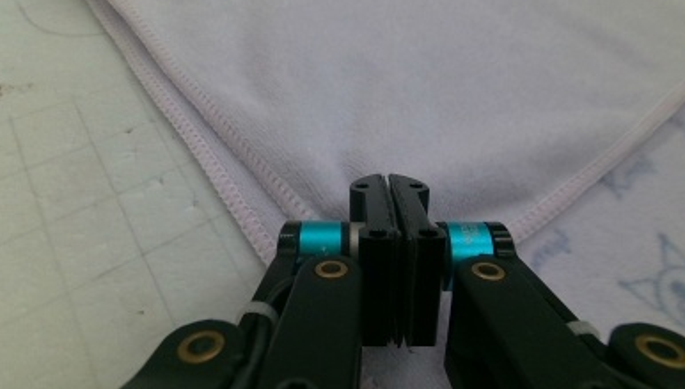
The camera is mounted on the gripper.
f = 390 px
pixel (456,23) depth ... 0.192 metres
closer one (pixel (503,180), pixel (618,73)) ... pixel (503,180)
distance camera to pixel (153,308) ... 0.103 metres
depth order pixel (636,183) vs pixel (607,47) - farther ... pixel (607,47)
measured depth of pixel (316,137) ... 0.138 metres
